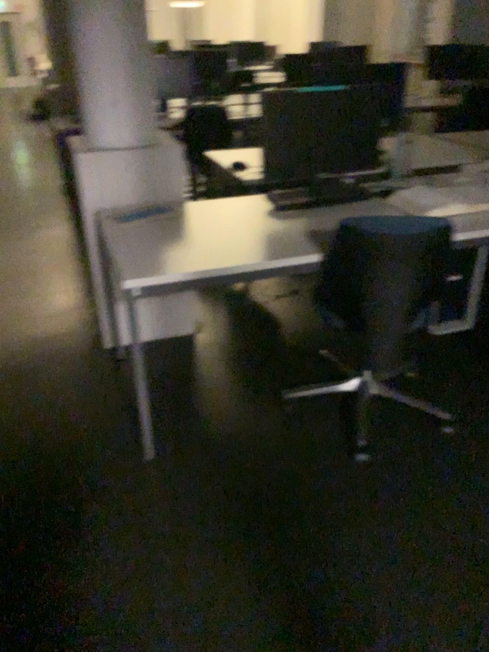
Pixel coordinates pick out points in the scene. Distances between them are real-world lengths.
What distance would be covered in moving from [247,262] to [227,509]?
0.82 meters

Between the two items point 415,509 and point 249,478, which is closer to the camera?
point 415,509

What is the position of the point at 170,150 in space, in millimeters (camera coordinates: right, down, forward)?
(-325, -752, 2449)

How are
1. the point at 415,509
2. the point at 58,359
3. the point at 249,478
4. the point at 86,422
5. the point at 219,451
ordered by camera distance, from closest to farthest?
1. the point at 415,509
2. the point at 249,478
3. the point at 219,451
4. the point at 86,422
5. the point at 58,359

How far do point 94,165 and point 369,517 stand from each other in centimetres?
179

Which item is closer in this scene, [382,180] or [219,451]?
[219,451]

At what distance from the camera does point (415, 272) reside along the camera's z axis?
1.77 m

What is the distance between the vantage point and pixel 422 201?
2279 mm

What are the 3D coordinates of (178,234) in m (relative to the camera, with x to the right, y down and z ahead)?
(-0.24, -0.32, 2.06)

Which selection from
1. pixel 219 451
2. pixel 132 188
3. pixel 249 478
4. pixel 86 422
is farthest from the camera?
pixel 132 188

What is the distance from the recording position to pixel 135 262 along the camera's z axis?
5.90ft

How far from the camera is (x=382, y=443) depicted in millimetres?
2086

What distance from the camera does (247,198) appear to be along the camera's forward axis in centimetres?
245

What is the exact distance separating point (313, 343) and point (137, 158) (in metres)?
1.21

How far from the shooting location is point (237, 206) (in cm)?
236

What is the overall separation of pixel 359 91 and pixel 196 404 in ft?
4.96

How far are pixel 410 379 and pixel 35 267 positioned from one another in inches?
103

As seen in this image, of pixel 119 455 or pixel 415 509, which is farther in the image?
pixel 119 455

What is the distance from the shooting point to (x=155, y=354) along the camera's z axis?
2.69 meters

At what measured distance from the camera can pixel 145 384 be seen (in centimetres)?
245

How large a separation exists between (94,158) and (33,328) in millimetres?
1058

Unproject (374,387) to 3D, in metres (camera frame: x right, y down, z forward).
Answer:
(0.52, 0.27, 2.16)

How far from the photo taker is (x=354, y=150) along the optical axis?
7.99ft
